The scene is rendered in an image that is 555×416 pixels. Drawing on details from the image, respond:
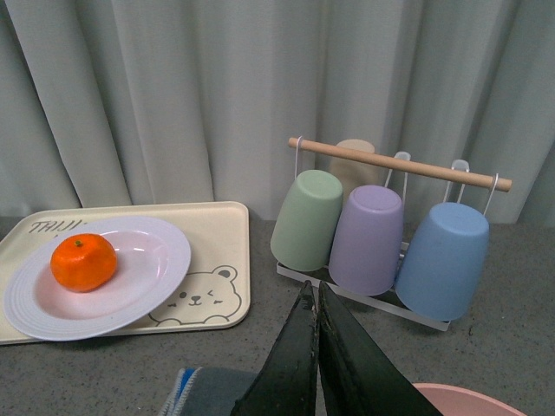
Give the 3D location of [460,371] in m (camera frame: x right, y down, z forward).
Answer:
(0.195, 0.170, 0.366)

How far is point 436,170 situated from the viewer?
384 millimetres

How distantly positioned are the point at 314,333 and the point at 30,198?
0.683 metres

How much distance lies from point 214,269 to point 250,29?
1.073ft

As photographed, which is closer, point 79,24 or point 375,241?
point 375,241

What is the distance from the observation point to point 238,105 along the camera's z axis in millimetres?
503

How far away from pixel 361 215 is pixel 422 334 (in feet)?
0.584

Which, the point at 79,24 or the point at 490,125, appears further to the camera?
the point at 490,125

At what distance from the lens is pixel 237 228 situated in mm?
576

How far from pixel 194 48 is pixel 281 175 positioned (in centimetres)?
22.0

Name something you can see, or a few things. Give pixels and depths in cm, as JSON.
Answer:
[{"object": "orange", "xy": [83, 263], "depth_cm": 42.5}, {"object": "plate", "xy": [147, 286], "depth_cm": 45.4}, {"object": "cup rack", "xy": [399, 163], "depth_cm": 40.5}]

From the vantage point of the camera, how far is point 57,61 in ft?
1.457

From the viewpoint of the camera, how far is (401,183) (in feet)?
1.476

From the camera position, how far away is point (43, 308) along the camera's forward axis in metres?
0.399

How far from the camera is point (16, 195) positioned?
1.953 ft

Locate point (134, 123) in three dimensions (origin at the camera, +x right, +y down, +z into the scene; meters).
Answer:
(-0.220, -0.137, 0.528)

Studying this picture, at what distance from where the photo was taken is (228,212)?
2.011ft

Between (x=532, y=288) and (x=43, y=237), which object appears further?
(x=43, y=237)
